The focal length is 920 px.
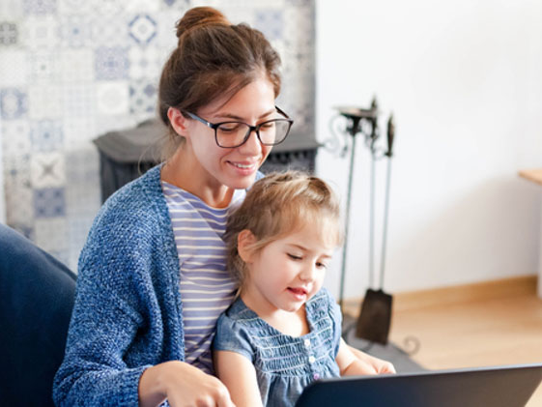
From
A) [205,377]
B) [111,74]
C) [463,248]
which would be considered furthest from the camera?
[463,248]

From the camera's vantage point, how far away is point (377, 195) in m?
3.29

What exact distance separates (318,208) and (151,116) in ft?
5.18

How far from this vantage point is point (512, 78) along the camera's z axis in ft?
11.1

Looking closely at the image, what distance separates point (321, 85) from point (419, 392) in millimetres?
2011

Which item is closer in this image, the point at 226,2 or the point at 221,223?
the point at 221,223

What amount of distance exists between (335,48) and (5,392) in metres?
1.91

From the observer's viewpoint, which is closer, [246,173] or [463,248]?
[246,173]

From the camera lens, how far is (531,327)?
327 centimetres

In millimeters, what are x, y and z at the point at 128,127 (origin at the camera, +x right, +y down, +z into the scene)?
(-460, -247, 3000)

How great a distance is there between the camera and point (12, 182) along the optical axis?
2918mm

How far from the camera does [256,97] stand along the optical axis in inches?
57.4

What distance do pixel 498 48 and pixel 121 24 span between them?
1.37 meters

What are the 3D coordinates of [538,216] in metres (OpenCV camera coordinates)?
(1.05, 0.05, 3.59)

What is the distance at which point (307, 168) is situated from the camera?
113 inches

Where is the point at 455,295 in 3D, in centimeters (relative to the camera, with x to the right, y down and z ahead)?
(71, 35, 355)

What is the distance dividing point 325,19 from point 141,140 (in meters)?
0.79

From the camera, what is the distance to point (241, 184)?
1474 millimetres

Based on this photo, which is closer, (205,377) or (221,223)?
(205,377)

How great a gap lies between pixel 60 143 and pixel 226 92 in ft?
5.30

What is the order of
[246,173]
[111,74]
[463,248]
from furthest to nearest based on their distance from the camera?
[463,248] > [111,74] > [246,173]

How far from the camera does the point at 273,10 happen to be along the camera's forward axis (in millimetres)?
3065

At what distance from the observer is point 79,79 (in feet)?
9.52
